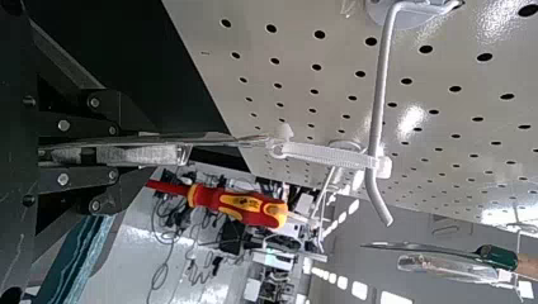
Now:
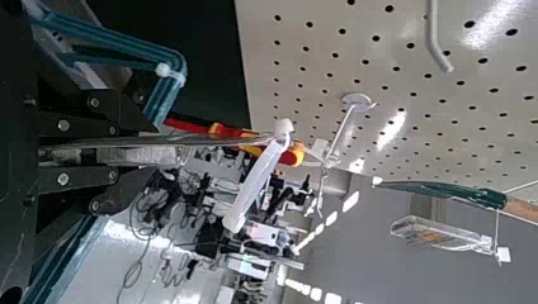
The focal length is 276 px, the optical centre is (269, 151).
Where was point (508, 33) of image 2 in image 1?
[503, 96]
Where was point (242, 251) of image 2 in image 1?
[265, 247]
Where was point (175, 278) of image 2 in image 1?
[202, 275]
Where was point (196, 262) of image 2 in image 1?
[220, 259]
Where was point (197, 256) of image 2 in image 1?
[221, 253]
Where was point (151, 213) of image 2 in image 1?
[172, 217]
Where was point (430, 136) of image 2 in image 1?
[432, 175]
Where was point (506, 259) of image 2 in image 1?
[529, 295]
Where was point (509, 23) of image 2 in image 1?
[502, 88]
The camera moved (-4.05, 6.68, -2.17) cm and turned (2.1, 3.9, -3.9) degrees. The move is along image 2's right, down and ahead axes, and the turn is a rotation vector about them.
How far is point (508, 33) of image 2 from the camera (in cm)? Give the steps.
In image 1: (503, 96)
Lens distortion: small
Without the rotation = (503, 96) rotated by (-2.1, -3.9, 3.9) degrees = (474, 124)
Shift in y = 124 - 33 = 91 px
Pixels from centre = 124 - 151 = -27 px
Depth = (focal length · move down - pixels from centre · move ahead) / shift = (276 · 6.68 - (-27) · (-2.17)) / 91 = (1843.68 - 58.59) / 91 = 1785.09 / 91 = 19.6 cm
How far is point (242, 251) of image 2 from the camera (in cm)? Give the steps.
In image 1: (265, 247)
Lens distortion: small
Without the rotation = (265, 247) rotated by (-2.1, -3.9, 3.9) degrees = (239, 258)
Shift in y = 258 - 251 = 7 px, too small to triangulate
Depth ≈ 359.9 cm
